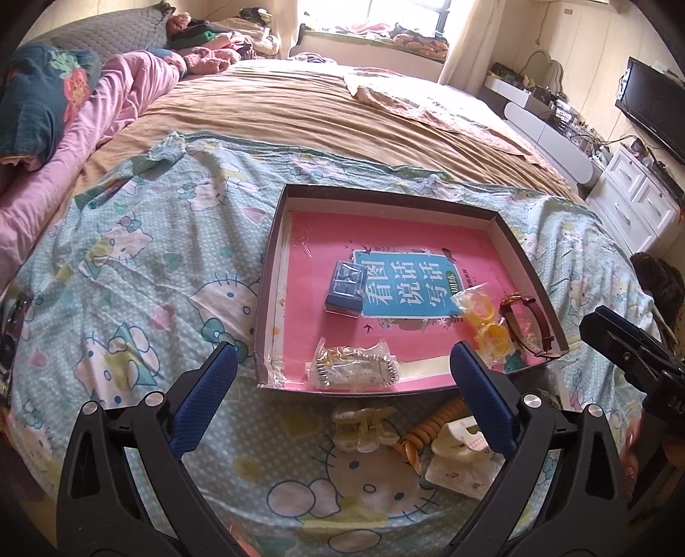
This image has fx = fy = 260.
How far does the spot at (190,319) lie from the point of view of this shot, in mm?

About 198 millimetres

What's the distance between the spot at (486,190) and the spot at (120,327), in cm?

About 59.2 centimetres

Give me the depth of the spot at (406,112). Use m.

About 0.655 metres

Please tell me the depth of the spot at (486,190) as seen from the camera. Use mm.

About 441 millimetres

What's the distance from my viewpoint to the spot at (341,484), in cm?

About 14.3 centimetres

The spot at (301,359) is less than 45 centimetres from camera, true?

Yes

